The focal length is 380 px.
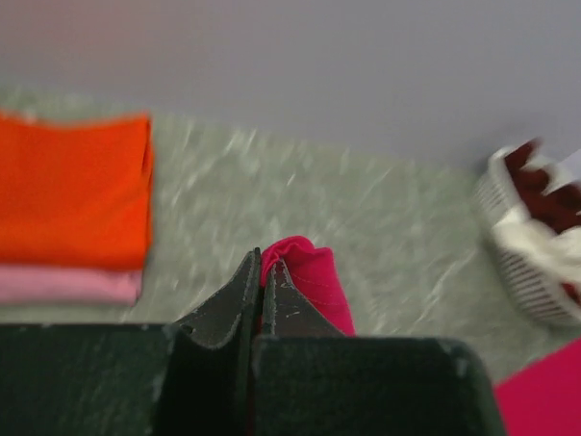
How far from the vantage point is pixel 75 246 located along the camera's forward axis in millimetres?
359

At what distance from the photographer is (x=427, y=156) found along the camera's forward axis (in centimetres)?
76.0

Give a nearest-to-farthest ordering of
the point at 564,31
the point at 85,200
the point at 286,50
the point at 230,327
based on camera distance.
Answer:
the point at 230,327 < the point at 85,200 < the point at 286,50 < the point at 564,31

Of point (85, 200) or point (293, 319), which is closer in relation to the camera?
point (293, 319)

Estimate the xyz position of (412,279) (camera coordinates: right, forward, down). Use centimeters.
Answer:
(19.1, 59.4, 9.7)

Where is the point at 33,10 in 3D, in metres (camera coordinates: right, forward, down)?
(-0.299, 0.425, -0.241)

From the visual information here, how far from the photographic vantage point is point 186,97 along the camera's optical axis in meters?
0.557

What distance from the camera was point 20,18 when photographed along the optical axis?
43.1cm

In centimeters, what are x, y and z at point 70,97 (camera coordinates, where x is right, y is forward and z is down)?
(-31.1, 52.1, -17.0)

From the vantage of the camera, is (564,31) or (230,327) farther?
(564,31)

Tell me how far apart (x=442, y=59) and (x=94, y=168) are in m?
0.507

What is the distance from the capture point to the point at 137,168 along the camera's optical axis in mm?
424

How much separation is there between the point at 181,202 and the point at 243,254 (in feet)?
0.358

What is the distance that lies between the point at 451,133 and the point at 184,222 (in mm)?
523

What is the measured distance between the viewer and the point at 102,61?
48.9 cm

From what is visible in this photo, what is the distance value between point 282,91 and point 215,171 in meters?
0.160

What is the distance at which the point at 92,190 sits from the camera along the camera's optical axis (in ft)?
1.298

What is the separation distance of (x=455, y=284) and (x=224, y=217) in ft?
1.301

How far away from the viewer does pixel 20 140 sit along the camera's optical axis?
417 mm

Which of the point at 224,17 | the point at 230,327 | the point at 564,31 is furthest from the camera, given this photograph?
the point at 564,31

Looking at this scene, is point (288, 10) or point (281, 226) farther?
point (281, 226)

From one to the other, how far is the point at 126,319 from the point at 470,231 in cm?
61.6

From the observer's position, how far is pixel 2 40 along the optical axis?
44.9 cm
